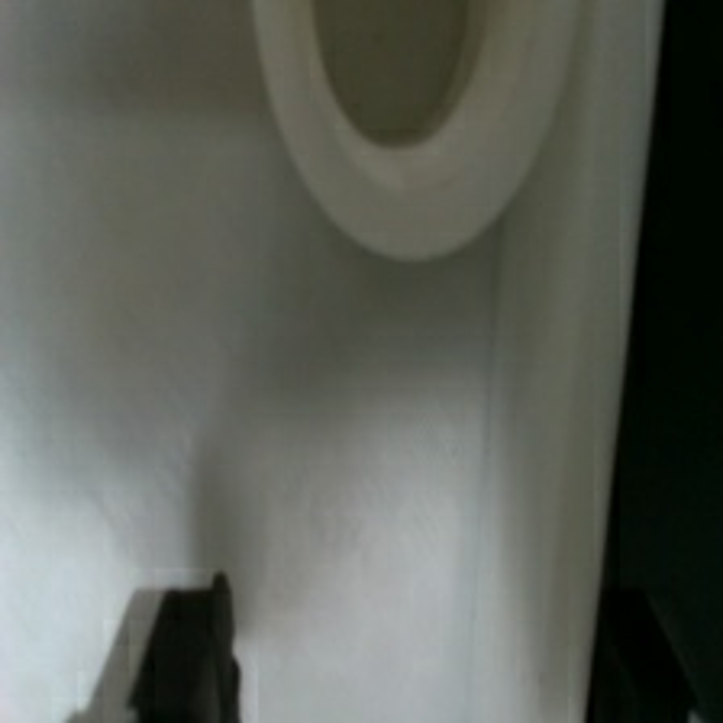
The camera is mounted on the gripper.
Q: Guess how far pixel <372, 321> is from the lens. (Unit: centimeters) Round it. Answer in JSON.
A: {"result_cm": 8}
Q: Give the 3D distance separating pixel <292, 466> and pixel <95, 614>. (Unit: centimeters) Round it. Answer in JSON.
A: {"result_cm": 4}
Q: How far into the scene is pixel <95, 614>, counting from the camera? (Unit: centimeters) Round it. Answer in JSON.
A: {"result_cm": 9}
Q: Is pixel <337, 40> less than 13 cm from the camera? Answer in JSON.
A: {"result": true}
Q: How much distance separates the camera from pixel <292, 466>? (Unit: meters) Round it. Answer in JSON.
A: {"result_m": 0.09}
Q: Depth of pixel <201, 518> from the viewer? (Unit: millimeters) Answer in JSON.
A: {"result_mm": 88}
